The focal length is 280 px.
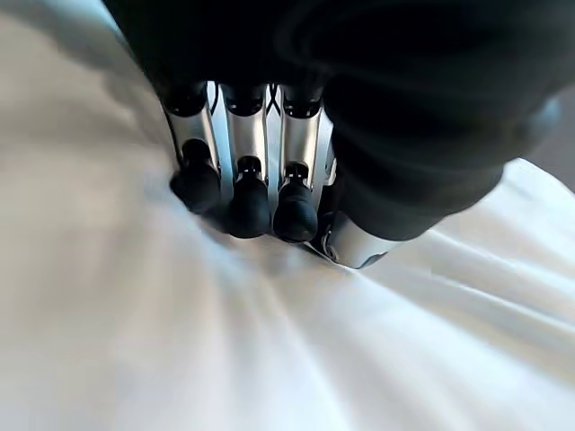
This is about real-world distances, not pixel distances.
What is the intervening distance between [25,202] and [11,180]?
14mm

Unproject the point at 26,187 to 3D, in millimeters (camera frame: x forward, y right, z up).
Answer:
(137, -131, 22)

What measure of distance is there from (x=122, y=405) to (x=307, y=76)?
14.8 centimetres

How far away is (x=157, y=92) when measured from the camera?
0.107 metres

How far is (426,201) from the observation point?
8.4 centimetres

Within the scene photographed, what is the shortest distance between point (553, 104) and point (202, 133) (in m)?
0.117

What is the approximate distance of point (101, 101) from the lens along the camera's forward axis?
6.70 inches

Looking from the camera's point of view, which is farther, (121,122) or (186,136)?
(121,122)

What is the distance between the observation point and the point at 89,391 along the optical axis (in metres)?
0.119

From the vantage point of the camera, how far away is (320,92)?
11.0cm

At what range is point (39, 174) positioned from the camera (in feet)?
0.464

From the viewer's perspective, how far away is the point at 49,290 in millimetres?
126

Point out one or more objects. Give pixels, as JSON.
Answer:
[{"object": "white cloth", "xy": [269, 358]}]

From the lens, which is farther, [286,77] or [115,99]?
[115,99]

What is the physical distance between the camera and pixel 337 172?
131 millimetres

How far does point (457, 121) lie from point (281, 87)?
0.073m

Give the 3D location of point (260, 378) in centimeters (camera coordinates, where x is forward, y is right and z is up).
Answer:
(14.4, -1.7, -7.5)

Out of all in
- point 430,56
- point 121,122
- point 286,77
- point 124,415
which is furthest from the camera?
point 121,122
